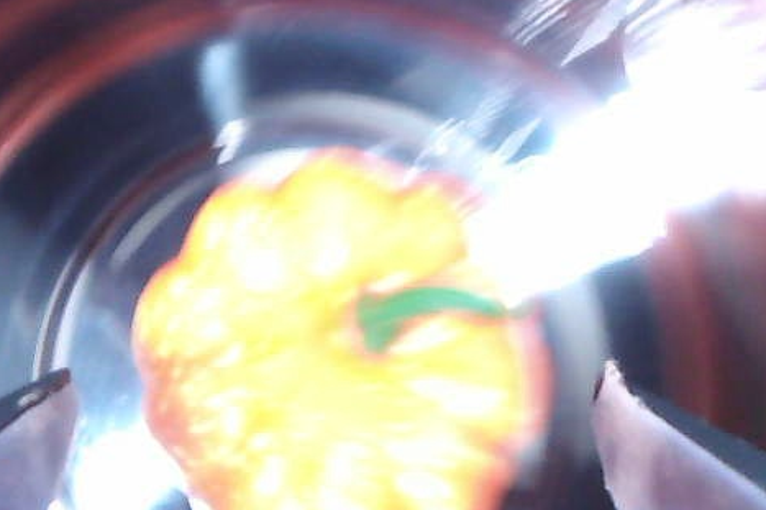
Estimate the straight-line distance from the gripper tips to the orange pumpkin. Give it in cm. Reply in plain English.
Right now, the orange pumpkin is 0.6cm from the gripper tips.
